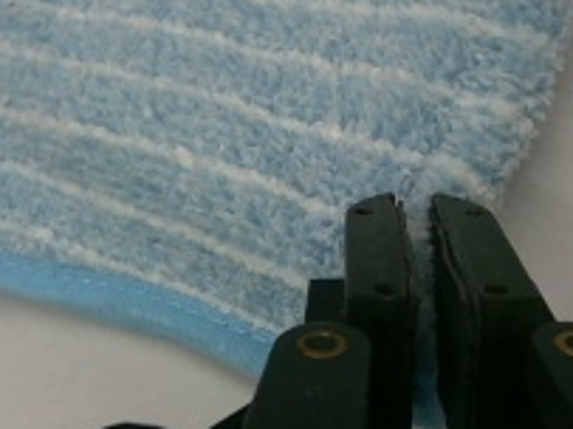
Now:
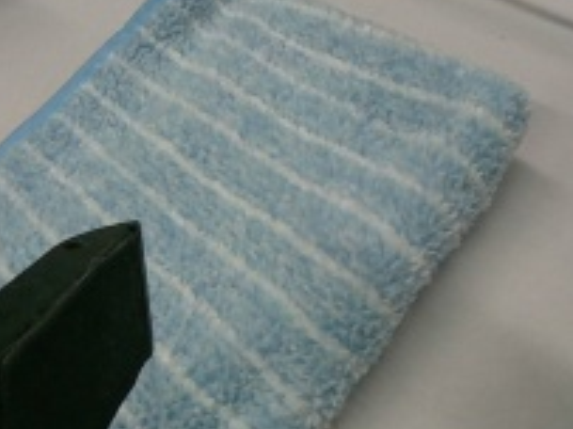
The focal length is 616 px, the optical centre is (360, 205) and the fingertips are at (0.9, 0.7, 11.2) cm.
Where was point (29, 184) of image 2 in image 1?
[42, 35]
